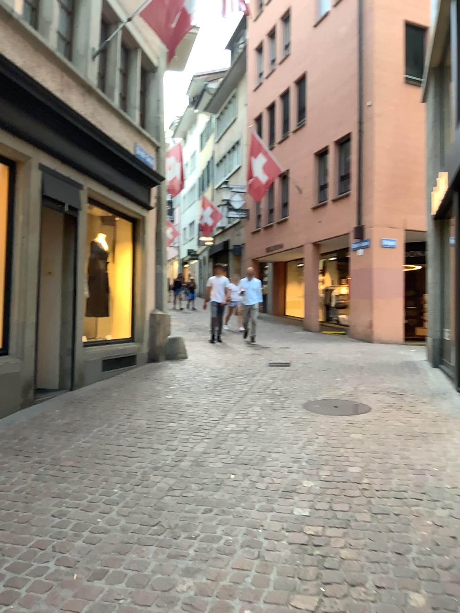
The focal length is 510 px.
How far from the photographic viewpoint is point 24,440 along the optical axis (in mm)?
4172

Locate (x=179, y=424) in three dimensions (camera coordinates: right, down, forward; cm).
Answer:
(-46, 116, 477)

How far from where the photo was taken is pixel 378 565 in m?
2.35

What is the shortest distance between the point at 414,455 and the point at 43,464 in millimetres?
2705

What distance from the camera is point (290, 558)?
2.42 metres

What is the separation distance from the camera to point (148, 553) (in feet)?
8.14

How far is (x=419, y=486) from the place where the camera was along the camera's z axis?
3.22 metres

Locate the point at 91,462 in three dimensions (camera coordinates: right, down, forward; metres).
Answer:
(-1.00, 1.18, 3.72)

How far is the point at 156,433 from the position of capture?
176 inches

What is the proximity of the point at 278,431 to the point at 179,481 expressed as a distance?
1.35 metres

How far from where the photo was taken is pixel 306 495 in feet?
10.3

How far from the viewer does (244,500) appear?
121 inches

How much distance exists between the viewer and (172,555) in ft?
8.07

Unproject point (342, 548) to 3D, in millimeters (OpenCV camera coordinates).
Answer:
(554, 1214, 2496)

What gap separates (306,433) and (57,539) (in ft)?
7.79
